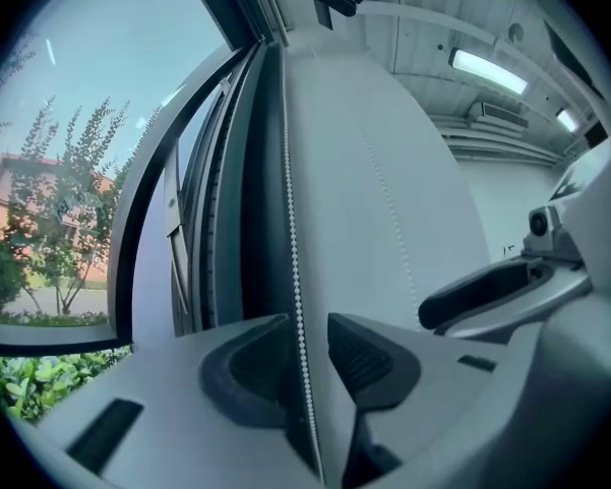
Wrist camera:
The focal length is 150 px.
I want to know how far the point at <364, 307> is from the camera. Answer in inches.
around 5.8 in
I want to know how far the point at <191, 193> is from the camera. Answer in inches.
around 7.0 in
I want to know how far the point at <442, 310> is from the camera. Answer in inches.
around 3.3 in
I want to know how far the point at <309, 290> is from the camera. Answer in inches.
around 6.3 in
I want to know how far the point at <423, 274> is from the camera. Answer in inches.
around 5.4 in
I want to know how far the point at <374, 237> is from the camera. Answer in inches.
around 6.1 in
